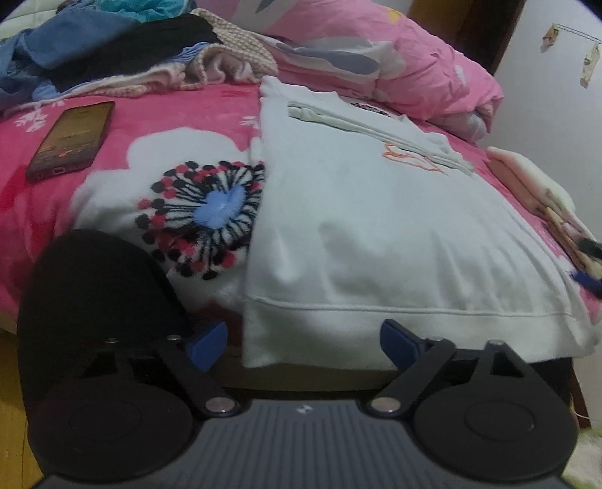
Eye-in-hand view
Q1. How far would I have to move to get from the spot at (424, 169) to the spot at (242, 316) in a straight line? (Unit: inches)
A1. Estimated: 11.9 in.

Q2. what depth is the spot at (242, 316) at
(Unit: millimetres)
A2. Looks like 199 mm.

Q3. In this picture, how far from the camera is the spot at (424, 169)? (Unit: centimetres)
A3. 34.3 cm or so.

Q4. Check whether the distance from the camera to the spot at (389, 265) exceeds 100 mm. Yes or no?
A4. Yes.

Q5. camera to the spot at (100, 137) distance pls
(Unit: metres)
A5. Approximately 0.191 m.

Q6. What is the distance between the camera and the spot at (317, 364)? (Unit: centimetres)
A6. Looks like 20.6 cm.

